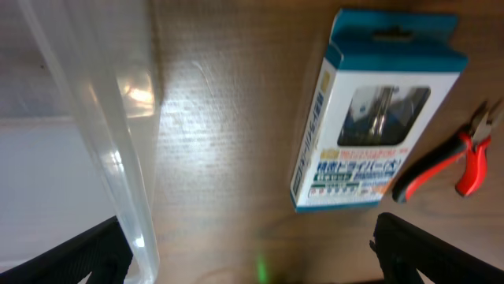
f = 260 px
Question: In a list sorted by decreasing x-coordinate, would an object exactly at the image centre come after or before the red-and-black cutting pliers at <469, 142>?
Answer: after

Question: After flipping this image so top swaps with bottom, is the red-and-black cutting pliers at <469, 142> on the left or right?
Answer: right

